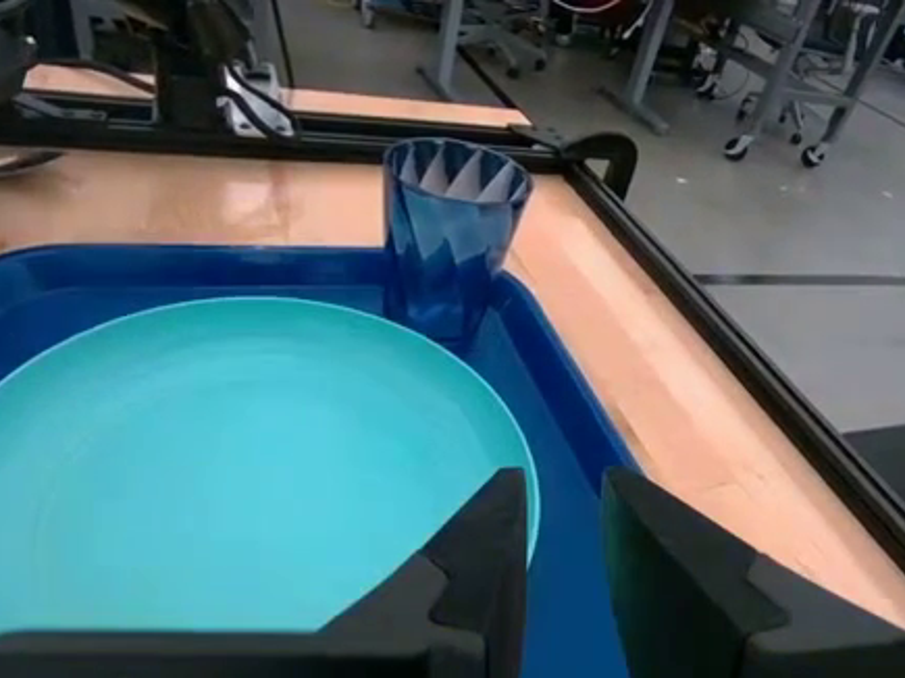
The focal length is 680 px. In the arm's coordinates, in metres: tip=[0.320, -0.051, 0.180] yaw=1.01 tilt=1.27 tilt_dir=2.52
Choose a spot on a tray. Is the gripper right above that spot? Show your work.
Tray: at (28, 298)
Where the gripper would land: below the picture
Gap right in the picture ≈ -0.257 m
Gap up in the picture ≈ 0.260 m
Picture right, in the arm's axes = (cos(yaw), sin(yaw)) = (cos(1.01), sin(1.01)) = (0.532, 0.847)
Picture up, in the arm's axes = (-sin(yaw), cos(yaw)) = (-0.847, 0.532)
Move = gap right × picture right + gap up × picture up = -0.257 × (0.532, 0.847) + 0.260 × (-0.847, 0.532) = (-0.357, -0.079) m
Target = tip + move = (0.320, -0.051) + (-0.357, -0.079) = (-0.037, -0.130) m
Distance to move = √((-0.357)² + (-0.079)²) = 0.366 m
Lined up (within 0.02 m)? 0.366 ≥ 0.02, so no
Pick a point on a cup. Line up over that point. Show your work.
Cup: at (454, 238)
Where the gripper would land: below the picture
Gap right in the picture ≈ -0.017 m
Gap up in the picture ≈ 0.274 m
Picture right, in the arm's axes = (cos(yaw), sin(yaw)) = (cos(1.01), sin(1.01)) = (0.532, 0.847)
Picture up, in the arm's axes = (-sin(yaw), cos(yaw)) = (-0.847, 0.532)
Move = gap right × picture right + gap up × picture up = -0.017 × (0.532, 0.847) + 0.274 × (-0.847, 0.532) = (-0.241, 0.131) m
Target = tip + move = (0.320, -0.051) + (-0.241, 0.131) = (0.079, 0.080) m
Distance to move = √((-0.241)² + 0.131²) = 0.274 m
Lined up already (within 0.02 m)? 0.274 ≥ 0.02, so no
